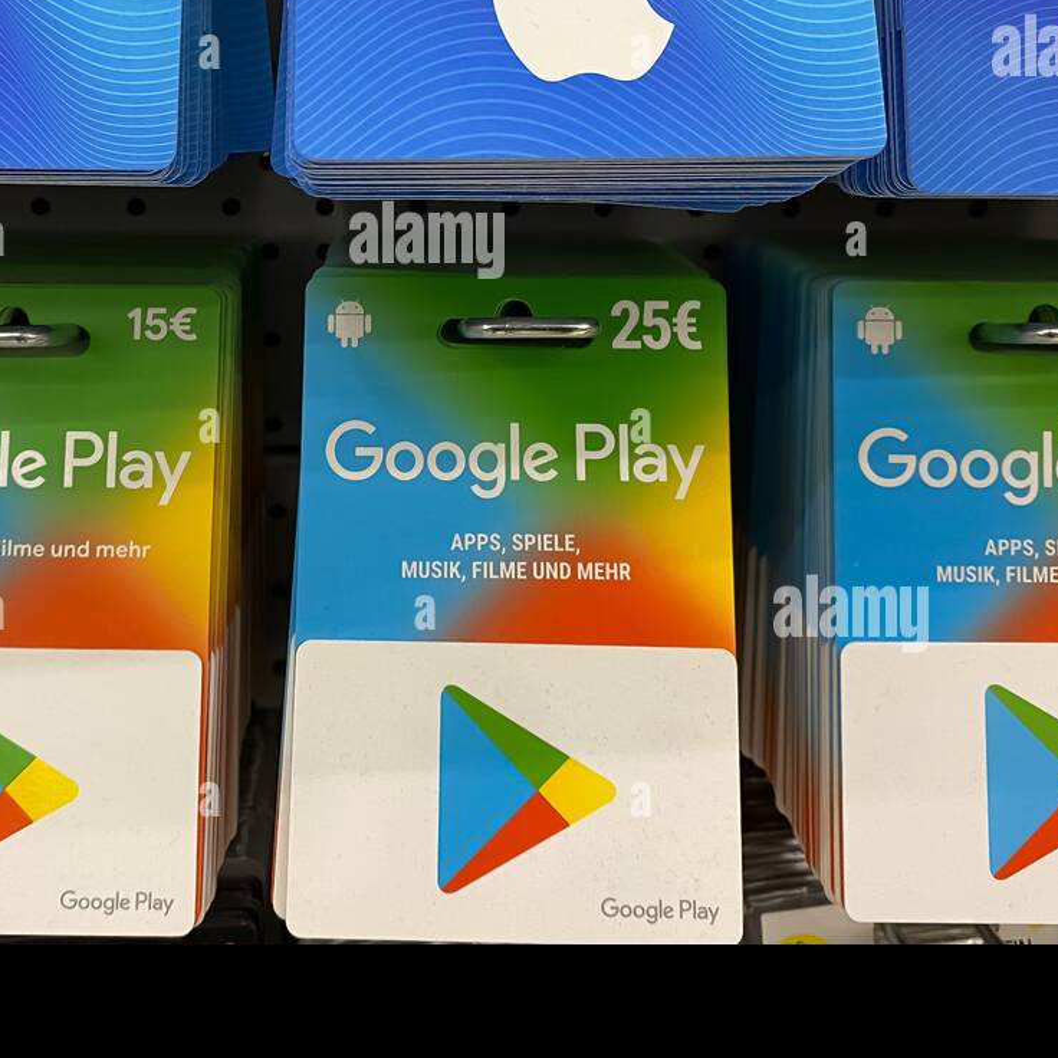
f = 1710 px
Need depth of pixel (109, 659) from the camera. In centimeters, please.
About 33.3 cm.
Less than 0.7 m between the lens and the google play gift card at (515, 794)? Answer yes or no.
Yes.
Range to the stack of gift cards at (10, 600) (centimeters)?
About 33.5 cm.
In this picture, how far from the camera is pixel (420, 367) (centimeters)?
About 33.5 cm.
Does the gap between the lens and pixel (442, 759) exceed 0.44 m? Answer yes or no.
No.
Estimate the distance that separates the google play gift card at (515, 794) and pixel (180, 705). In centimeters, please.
About 6.7 cm.
